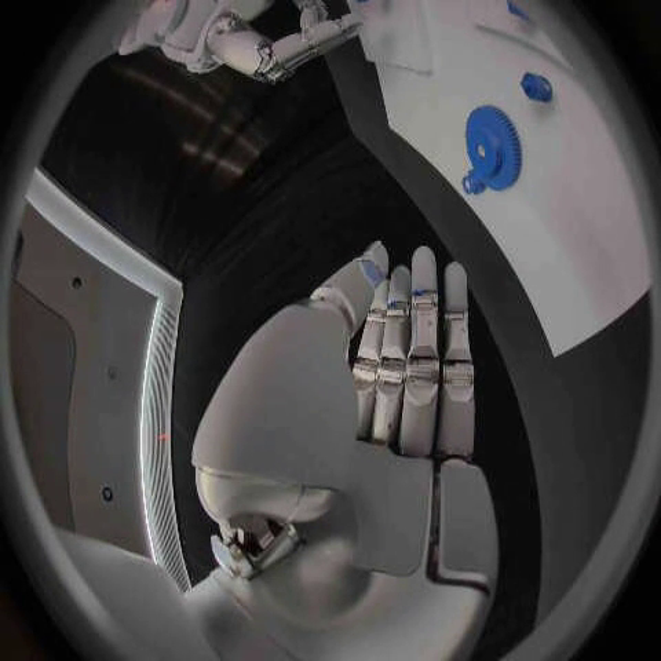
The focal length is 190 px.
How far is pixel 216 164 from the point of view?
0.873 metres

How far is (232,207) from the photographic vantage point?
112.7 cm

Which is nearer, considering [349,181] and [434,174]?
[434,174]

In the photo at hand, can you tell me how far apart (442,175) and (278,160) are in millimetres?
1193

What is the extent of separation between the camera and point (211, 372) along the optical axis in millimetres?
1033

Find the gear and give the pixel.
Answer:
[490,138]

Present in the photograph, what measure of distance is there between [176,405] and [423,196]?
5.791ft

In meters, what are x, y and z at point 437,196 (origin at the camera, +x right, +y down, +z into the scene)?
(0.166, -0.172, 0.244)

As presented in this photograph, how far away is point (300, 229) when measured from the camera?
97.1cm

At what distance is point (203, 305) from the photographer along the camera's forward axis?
3.910 feet

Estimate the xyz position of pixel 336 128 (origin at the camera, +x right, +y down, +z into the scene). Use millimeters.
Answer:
(22, -1041, 945)

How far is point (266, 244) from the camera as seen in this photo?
3.439 feet

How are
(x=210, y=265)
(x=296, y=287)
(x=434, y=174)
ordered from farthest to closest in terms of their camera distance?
1. (x=210, y=265)
2. (x=296, y=287)
3. (x=434, y=174)

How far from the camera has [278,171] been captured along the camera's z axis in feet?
3.483

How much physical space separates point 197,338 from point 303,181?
3.723 ft

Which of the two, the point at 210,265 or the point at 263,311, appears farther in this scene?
the point at 210,265

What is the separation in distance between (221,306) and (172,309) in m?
0.609

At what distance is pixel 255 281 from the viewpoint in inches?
40.17
